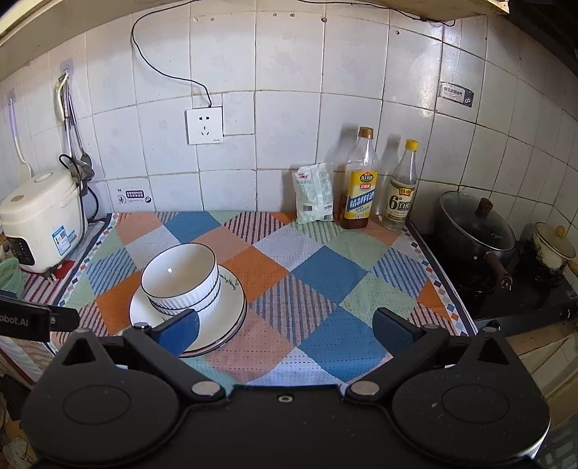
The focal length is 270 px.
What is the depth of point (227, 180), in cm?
67.4
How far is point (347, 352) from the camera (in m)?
0.407
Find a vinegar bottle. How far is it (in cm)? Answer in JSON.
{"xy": [358, 191], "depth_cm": 61.7}
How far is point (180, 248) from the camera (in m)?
0.406
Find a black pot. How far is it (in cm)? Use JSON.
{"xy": [472, 233], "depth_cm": 52.1}
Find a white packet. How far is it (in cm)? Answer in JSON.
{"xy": [311, 181], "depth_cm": 64.3}
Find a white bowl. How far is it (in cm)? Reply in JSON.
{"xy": [181, 276], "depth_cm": 37.7}
